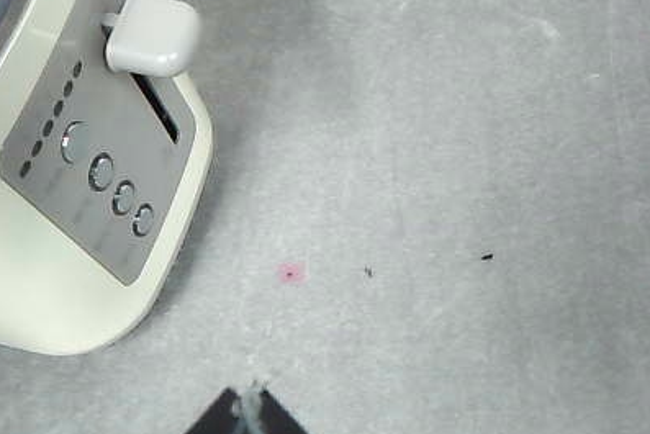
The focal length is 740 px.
<question>what sideways move puts the gripper in line with the lever knob?</question>
<answer>Left by 1.3 inches.</answer>
<question>how far ahead of the gripper tips is the lever knob along its axis</question>
<answer>Roughly 5.4 inches.</answer>
